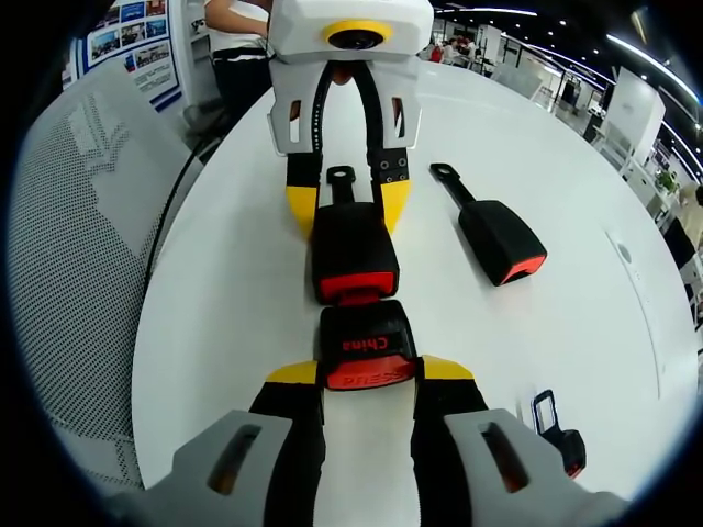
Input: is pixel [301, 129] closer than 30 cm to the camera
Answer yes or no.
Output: Yes
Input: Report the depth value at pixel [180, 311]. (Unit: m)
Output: Approx. 0.140 m
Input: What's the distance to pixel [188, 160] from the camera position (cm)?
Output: Approx. 22.4 cm
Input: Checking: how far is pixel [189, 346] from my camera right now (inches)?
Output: Approx. 5.0 in
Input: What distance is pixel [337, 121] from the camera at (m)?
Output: Approx. 0.320 m
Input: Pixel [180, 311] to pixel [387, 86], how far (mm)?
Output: Approx. 216 mm
